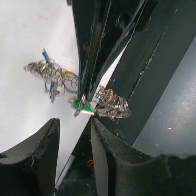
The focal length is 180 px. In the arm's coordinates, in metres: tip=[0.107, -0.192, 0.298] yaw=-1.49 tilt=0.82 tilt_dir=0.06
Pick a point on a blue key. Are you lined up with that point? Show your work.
Blue key: at (44, 56)
Spot straight below the gripper: (74, 100)
Error right in the image: about -0.067 m
Error up in the image: about 0.102 m
Image right, in the arm's axes = (cos(yaw), sin(yaw)) = (cos(-1.49), sin(-1.49)) = (0.081, -0.997)
Image up, in the arm's axes = (-sin(yaw), cos(yaw)) = (0.997, 0.081)
Move = error right * image right + error up * image up = -0.067 * (0.081, -0.997) + 0.102 * (0.997, 0.081) = (0.096, 0.075) m
Target = tip + move = (0.107, -0.192) + (0.096, 0.075) = (0.203, -0.117) m
Length of the move = sqrt(0.096^2 + 0.075^2) = 0.122 m
Lined up (within 0.02 m)? 0.122 >= 0.02, so no
